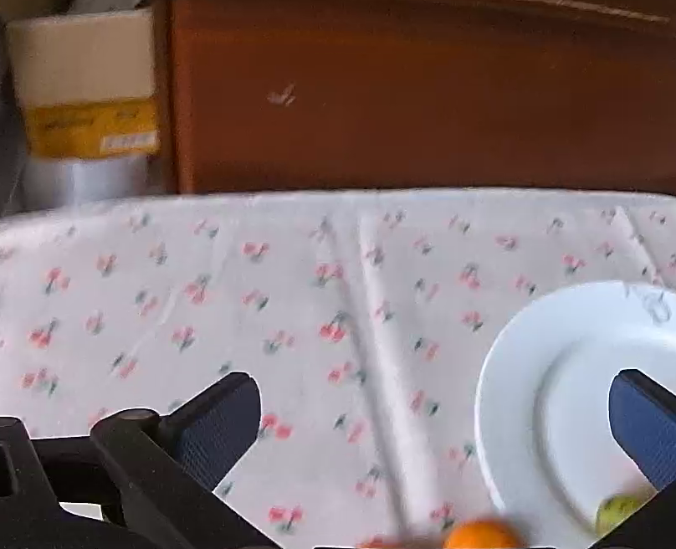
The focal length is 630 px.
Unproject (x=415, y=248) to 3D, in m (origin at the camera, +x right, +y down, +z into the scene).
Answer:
(0.045, -0.015, 0.362)

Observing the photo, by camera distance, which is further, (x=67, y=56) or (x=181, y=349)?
(x=67, y=56)

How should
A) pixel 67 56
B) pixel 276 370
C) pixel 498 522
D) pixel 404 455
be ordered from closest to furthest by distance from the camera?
1. pixel 498 522
2. pixel 404 455
3. pixel 276 370
4. pixel 67 56

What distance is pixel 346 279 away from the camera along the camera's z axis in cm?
34.3

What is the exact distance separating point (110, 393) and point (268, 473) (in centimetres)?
8.4

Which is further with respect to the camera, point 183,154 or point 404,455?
point 183,154

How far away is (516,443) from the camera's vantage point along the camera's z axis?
0.270 m

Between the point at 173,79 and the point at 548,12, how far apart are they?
20.8 cm

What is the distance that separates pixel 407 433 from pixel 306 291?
3.80 inches

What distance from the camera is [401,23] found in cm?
30.7

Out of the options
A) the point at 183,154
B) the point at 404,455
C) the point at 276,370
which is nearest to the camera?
the point at 404,455

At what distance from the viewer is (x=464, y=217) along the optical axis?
1.254 feet

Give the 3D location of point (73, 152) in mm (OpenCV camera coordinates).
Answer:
(-230, -99, 495)

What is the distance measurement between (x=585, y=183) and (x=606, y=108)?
6.5cm

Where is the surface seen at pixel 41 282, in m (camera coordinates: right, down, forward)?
(-0.165, 0.007, 0.318)

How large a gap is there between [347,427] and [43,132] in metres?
0.373

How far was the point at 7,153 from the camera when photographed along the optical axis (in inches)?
19.17

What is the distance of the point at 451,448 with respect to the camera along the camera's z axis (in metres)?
0.277

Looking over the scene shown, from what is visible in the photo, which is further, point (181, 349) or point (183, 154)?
point (183, 154)

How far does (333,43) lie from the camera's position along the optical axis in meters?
0.314

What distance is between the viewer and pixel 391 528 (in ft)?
0.815

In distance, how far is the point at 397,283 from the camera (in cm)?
34.3

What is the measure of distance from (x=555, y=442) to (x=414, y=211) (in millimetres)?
167
